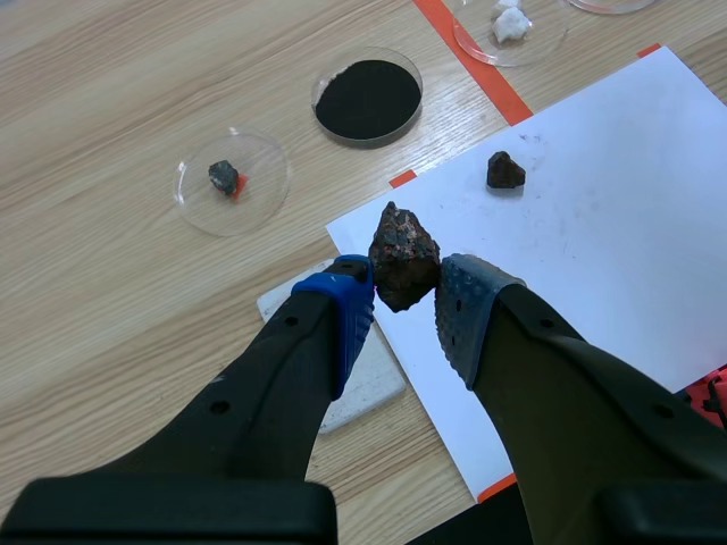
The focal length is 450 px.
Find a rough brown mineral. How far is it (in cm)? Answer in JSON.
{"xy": [506, 175], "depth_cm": 30.7}
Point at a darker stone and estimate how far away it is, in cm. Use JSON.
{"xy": [223, 175], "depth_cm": 32.6}
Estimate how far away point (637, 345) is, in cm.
27.8
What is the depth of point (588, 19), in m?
0.356
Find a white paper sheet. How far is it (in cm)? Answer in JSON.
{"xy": [615, 229], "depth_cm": 30.2}
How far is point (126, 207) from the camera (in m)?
0.351
